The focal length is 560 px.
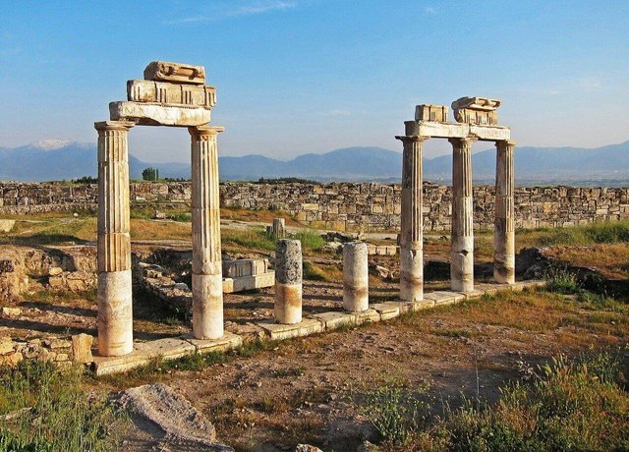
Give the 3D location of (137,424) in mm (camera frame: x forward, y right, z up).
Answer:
(6551, -2066, -2318)

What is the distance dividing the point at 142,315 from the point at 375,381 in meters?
6.19

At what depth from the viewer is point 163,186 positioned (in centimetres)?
2800

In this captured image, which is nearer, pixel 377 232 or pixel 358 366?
pixel 358 366

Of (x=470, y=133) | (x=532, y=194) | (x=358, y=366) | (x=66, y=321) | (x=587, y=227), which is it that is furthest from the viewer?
(x=532, y=194)

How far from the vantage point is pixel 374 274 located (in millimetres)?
17219

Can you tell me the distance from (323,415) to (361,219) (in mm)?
20220

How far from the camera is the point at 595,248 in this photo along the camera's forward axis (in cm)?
1839

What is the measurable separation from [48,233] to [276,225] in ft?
25.5

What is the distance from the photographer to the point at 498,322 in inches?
491

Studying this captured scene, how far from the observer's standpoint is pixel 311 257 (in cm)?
1842

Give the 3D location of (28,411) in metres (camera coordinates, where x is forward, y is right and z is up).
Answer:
(6.51, -3.32, -2.14)

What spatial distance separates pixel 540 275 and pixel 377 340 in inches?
314

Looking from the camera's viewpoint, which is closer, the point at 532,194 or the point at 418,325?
the point at 418,325

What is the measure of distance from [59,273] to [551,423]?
12.3 meters

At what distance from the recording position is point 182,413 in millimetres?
6984

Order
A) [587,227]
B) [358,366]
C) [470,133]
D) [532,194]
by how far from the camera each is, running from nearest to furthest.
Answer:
1. [358,366]
2. [470,133]
3. [587,227]
4. [532,194]

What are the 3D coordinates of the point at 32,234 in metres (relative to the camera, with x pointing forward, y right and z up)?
(18.08, -9.05, -0.27)

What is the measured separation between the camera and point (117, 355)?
9.41 meters

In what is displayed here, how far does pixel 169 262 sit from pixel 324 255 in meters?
5.19

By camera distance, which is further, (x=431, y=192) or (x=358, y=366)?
(x=431, y=192)

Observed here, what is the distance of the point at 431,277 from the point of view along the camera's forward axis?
58.7 ft

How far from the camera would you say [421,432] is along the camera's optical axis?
6.37 meters
